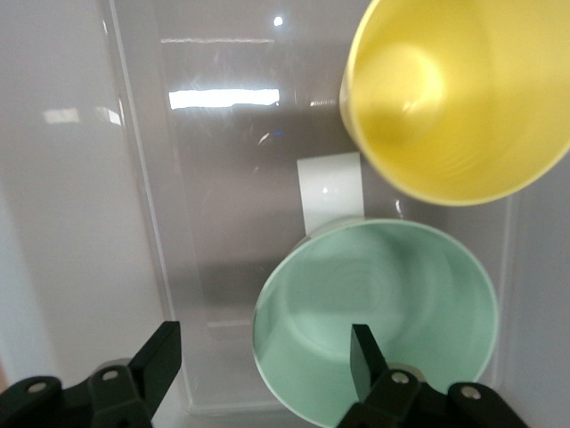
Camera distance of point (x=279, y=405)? 239 millimeters
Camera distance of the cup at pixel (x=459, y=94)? 170 millimeters
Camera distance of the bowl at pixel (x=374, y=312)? 220 millimeters
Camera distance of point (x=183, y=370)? 231 millimeters
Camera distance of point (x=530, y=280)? 212 millimeters
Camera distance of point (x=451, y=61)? 165 millimeters
